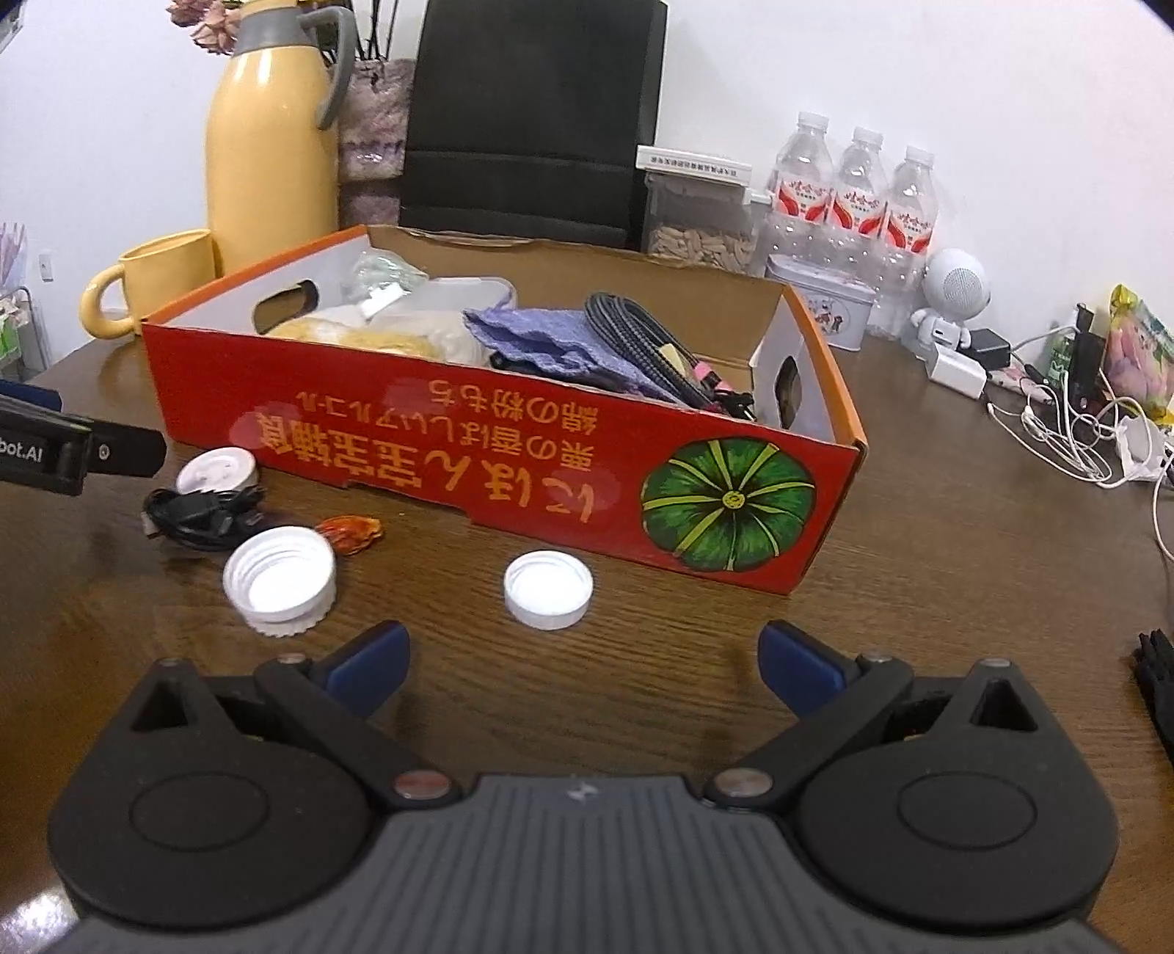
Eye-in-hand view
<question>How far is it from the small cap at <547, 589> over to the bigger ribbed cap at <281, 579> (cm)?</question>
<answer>9.3 cm</answer>
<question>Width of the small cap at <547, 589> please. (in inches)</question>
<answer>1.2 in</answer>
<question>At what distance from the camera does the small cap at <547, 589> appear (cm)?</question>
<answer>18.5 cm</answer>
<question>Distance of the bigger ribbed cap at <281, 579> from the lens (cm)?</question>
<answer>16.5 cm</answer>
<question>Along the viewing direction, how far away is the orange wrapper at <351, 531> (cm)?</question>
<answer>19.5 cm</answer>
